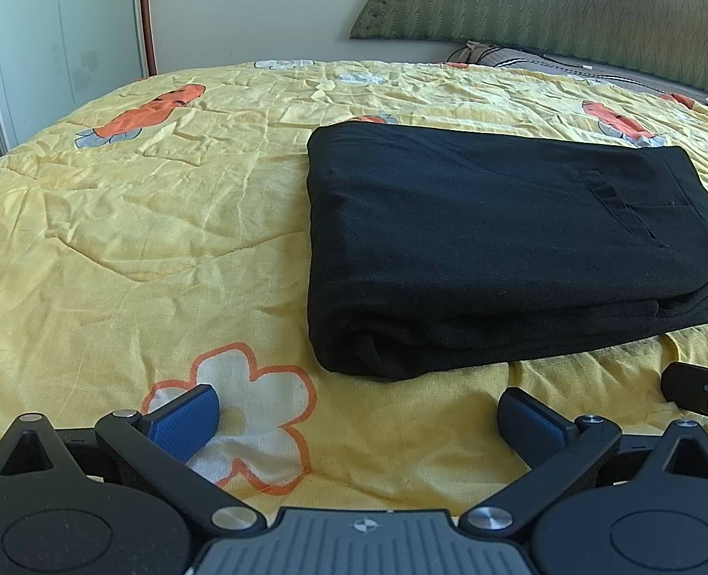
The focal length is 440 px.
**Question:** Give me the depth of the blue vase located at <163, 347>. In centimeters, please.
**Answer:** I'd need a view that shows the blue vase, and this one doesn't.

**Question:** which one closer to camera, pixel <275, 20> or the bedspread located at <107, 226>?
**Answer:** The bedspread located at <107, 226> sits closer.

